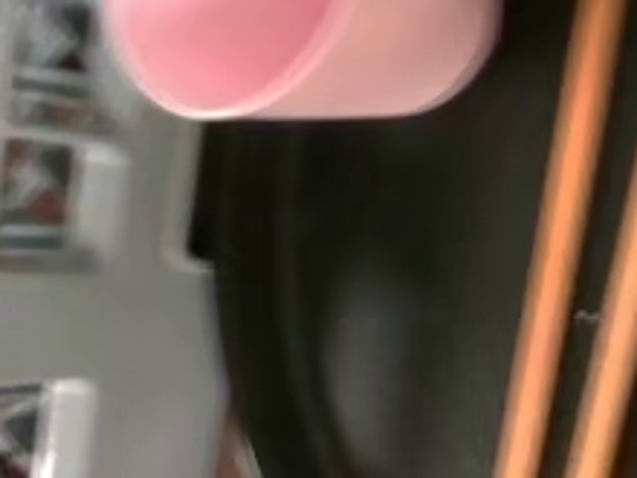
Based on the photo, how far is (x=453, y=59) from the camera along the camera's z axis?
0.818 feet

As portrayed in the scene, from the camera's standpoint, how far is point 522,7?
10.28 inches

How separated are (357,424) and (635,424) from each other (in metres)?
0.085

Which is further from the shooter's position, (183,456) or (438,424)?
(183,456)

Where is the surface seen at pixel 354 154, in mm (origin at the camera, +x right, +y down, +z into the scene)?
(11, -26, 292)

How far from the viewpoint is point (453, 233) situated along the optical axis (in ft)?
0.891

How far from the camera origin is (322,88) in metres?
0.211

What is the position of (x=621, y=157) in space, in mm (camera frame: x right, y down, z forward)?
(77, -20, 243)

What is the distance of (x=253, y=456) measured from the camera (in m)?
0.293

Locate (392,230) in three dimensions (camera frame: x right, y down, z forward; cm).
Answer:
(2.2, -0.2, 28.4)

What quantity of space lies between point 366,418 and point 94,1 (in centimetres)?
14.6

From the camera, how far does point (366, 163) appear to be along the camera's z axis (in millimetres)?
289

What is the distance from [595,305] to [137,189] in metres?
0.134

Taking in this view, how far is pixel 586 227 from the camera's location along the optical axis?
248mm

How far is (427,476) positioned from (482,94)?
0.112m

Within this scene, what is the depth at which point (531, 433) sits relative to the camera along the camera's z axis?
25.4 cm

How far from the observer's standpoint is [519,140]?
0.261m

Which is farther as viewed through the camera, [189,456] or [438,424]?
[189,456]

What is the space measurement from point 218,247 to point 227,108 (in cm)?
9.1

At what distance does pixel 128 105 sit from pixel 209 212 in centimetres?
4.5
